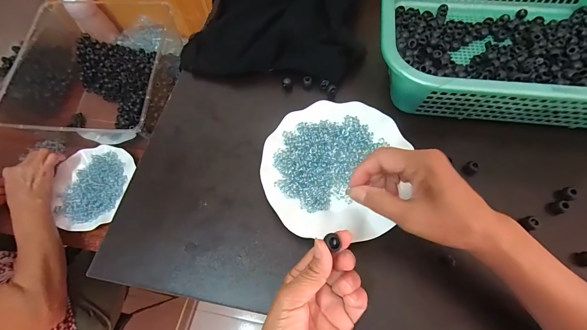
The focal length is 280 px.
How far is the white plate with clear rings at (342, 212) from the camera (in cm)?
35.5
